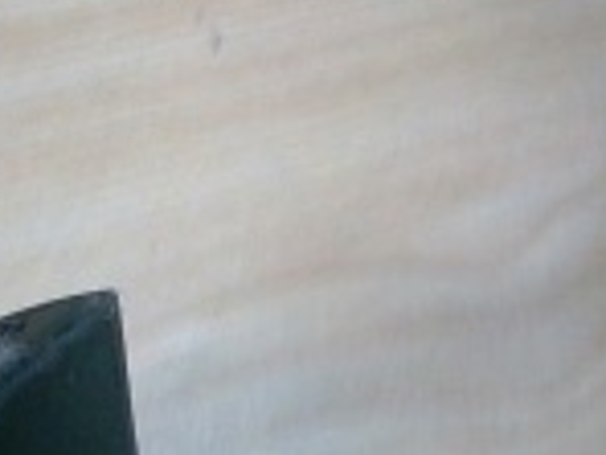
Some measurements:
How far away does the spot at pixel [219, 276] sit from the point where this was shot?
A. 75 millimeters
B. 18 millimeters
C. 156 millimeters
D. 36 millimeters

C. 156 millimeters

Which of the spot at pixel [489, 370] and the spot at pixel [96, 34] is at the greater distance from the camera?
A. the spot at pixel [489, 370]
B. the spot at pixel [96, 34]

B. the spot at pixel [96, 34]

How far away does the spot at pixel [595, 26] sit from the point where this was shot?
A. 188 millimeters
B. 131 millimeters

A. 188 millimeters

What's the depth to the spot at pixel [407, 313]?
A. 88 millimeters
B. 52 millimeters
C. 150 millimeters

C. 150 millimeters

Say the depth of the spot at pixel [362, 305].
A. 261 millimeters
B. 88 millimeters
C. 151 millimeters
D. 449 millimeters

C. 151 millimeters

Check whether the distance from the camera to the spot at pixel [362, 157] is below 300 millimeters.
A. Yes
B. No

A. Yes

